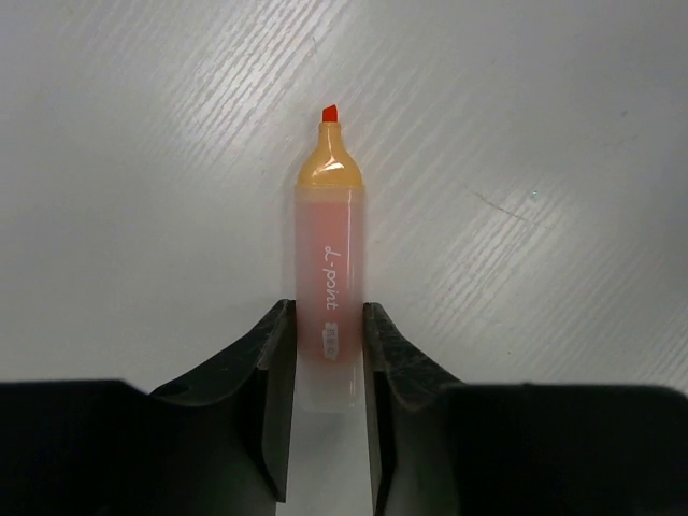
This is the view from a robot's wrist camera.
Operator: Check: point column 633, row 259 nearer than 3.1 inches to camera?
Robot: No.
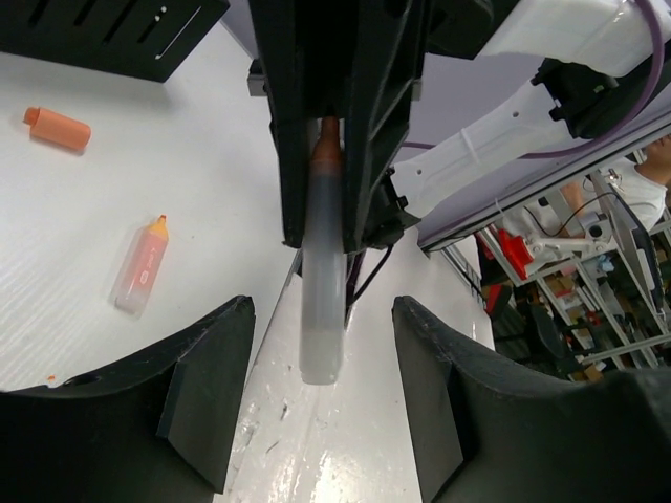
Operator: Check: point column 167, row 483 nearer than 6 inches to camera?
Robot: Yes.
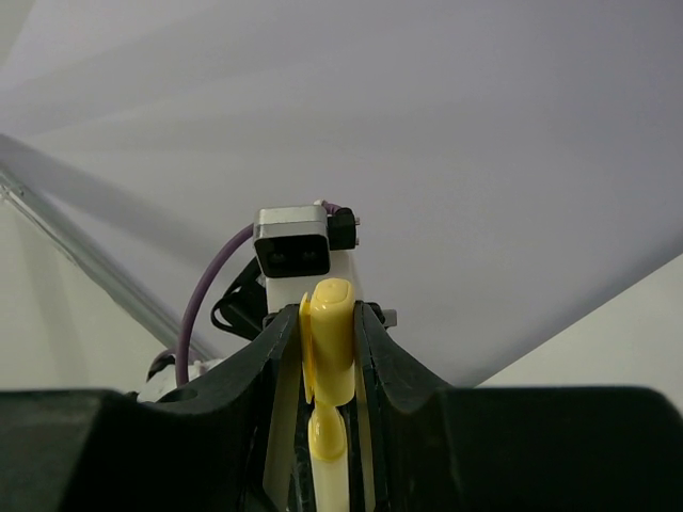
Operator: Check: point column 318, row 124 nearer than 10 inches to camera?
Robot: No.
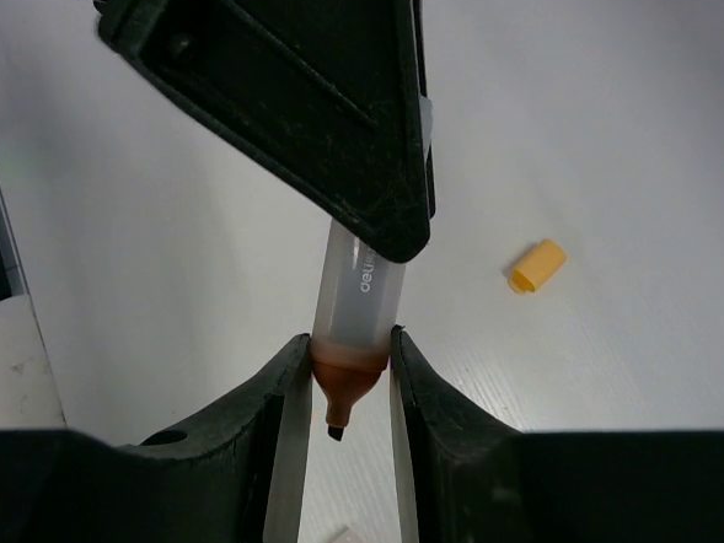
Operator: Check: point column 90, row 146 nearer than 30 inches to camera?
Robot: Yes.
